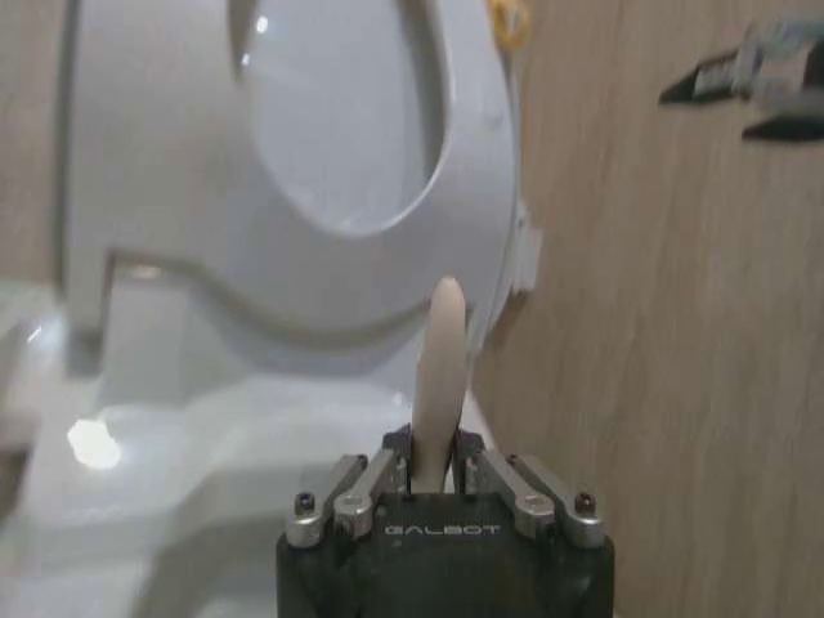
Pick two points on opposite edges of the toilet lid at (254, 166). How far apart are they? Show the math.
Physical size ~ 37.3 cm
Edge pixels: (70, 166), (514, 166)
Apparent size = 514 - 70 = 444 px
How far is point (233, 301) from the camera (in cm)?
35.5
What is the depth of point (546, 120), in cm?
77.0
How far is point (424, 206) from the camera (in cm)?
39.5
